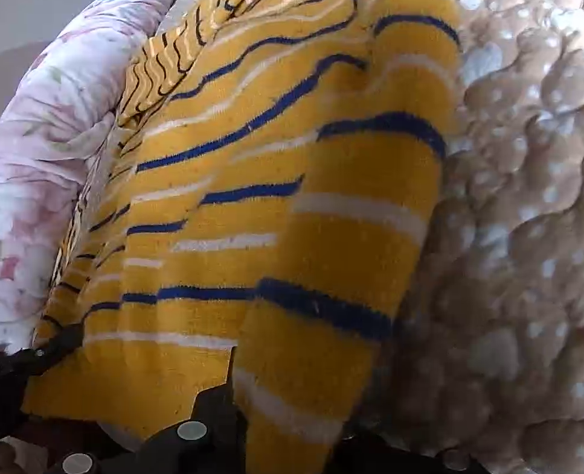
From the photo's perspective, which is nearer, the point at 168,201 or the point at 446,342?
the point at 446,342

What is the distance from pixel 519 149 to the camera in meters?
0.08

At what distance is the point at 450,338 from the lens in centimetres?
8.5

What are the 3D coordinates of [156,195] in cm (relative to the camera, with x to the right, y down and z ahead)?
(-6.9, -2.2, 17.9)

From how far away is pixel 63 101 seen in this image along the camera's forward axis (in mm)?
599

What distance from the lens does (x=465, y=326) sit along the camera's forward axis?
0.272 ft

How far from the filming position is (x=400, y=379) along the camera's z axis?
0.09 metres

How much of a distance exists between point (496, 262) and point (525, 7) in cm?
8.9

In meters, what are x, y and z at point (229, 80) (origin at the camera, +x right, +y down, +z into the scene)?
(-0.028, -0.073, 0.161)

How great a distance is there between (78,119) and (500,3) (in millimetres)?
748

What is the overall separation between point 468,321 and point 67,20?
2.33 meters

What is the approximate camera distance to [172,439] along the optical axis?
0.07 m

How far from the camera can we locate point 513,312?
2.96 inches

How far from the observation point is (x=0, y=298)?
52.4 cm

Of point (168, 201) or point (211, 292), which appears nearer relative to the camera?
point (211, 292)

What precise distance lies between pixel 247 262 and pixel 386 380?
5.5 centimetres

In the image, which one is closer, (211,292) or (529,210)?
(529,210)

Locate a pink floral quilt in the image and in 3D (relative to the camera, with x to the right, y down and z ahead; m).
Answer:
[35, 170], at (-0.489, -0.137, 0.584)
